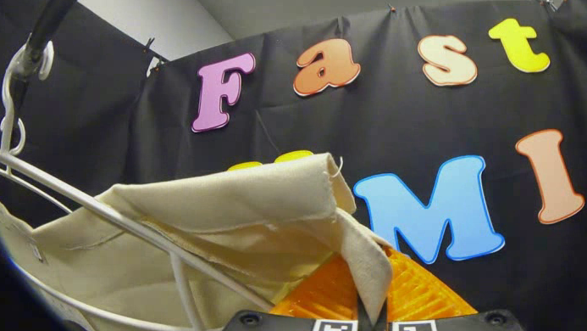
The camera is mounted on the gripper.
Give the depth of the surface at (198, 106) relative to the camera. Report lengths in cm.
I'd say 97.3 cm.

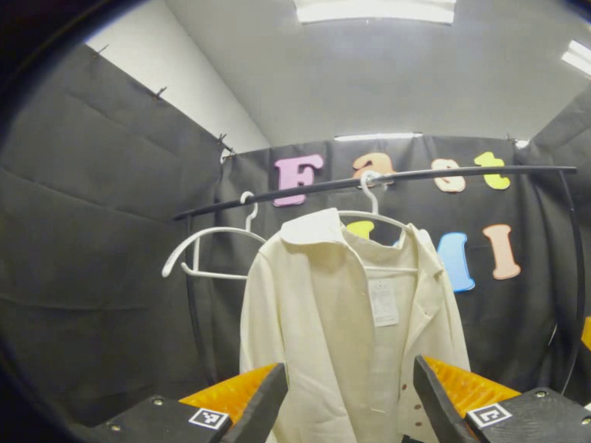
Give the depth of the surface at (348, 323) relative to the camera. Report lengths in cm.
I'd say 32.4 cm.

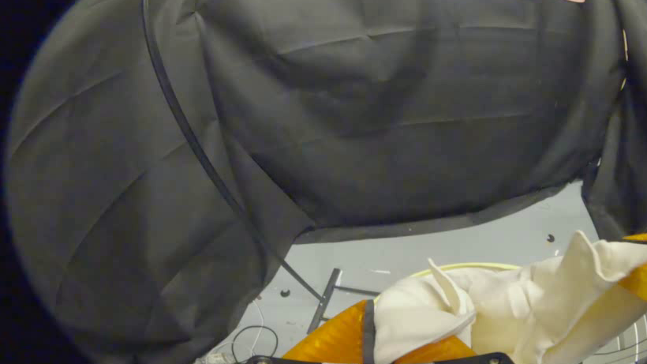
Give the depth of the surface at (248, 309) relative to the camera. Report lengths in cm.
I'd say 109.7 cm.

